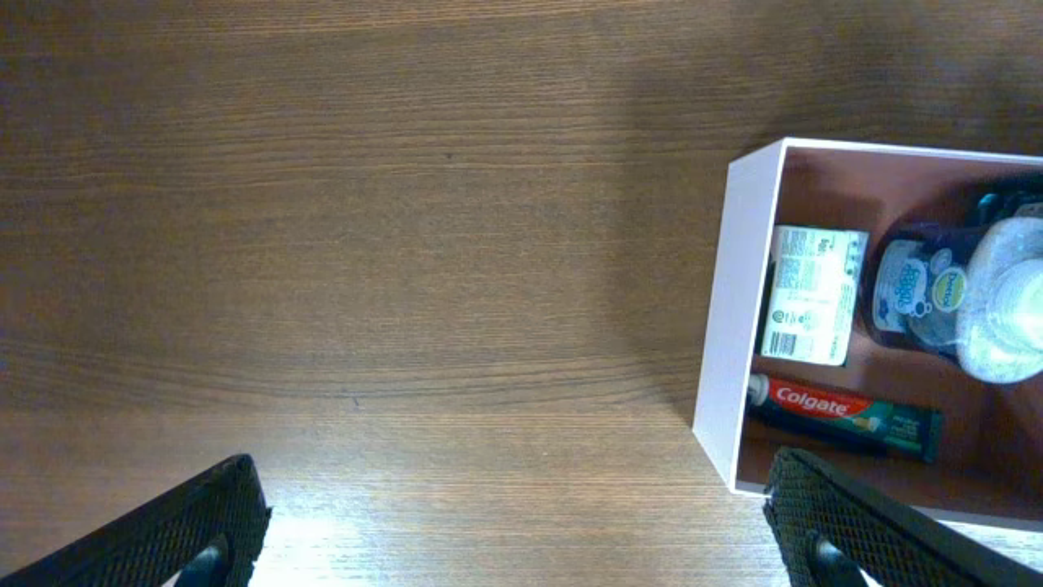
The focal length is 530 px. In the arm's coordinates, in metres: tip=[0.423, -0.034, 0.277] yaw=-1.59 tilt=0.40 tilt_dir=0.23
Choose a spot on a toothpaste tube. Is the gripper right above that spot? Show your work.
Toothpaste tube: pixel (871, 424)
Where the gripper would land: (562, 314)
Gap right in the image ≈ 0.206 m
Gap up in the image ≈ -0.067 m
Image right, in the arm's axes = (cos(yaw), sin(yaw)) = (cos(-1.59), sin(-1.59)) = (-0.019, -1.000)
Image up, in the arm's axes = (-sin(yaw), cos(yaw)) = (1.000, -0.019)
Move = gap right * image right + gap up * image up = 0.206 * (-0.019, -1.000) + (-0.067) * (1.000, -0.019) = (-0.071, -0.205) m
Target = tip + move = (0.423, -0.034) + (-0.071, -0.205) = (0.352, -0.239) m
Distance to move = sqrt((-0.071)^2 + (-0.205)^2) = 0.217 m
Lined up (within 0.02 m)? 0.217 >= 0.02, so no
